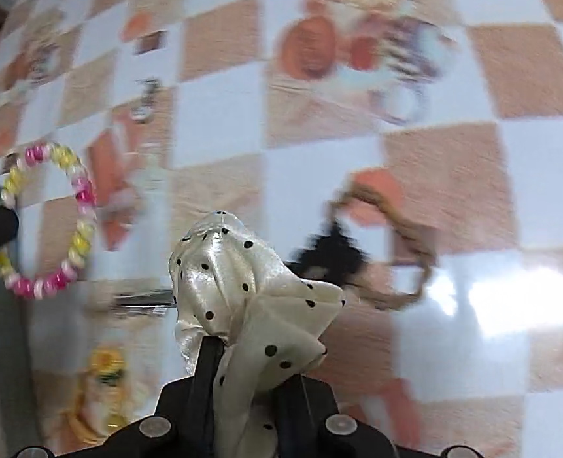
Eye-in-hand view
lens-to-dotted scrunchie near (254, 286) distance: 10.9 centimeters
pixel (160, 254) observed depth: 23.2 centimeters
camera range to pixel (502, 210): 17.4 centimeters
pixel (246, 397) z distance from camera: 8.9 centimeters
